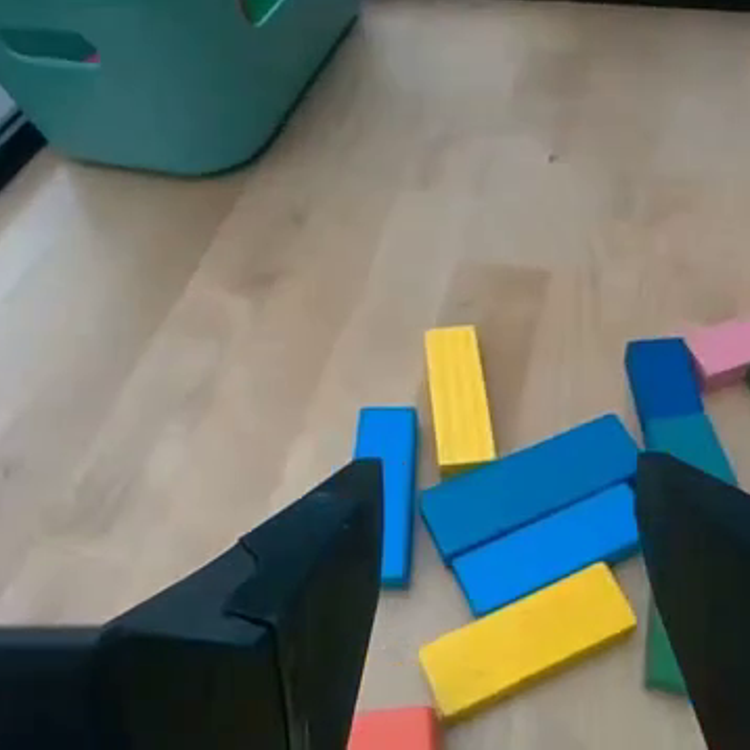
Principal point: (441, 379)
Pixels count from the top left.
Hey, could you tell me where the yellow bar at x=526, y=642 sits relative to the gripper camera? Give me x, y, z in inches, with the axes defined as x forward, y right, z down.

(9.1, 1.2, 3.5)

